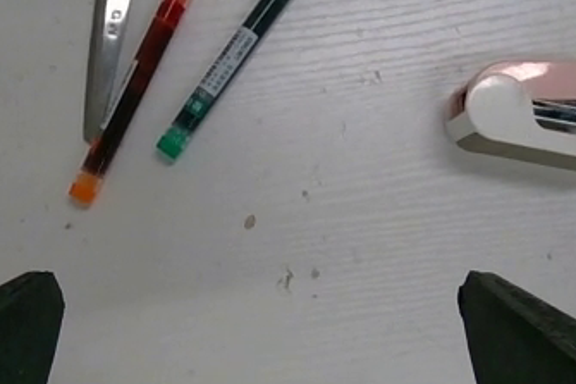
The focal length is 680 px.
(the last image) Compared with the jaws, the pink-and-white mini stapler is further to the right in the image.
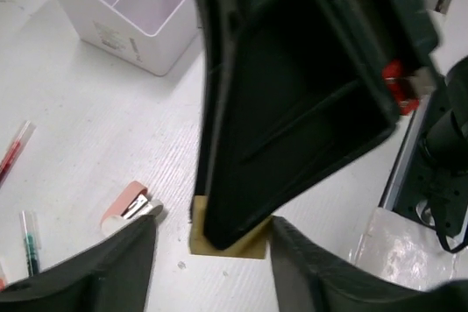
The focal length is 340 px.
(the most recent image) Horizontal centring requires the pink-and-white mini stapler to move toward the right.
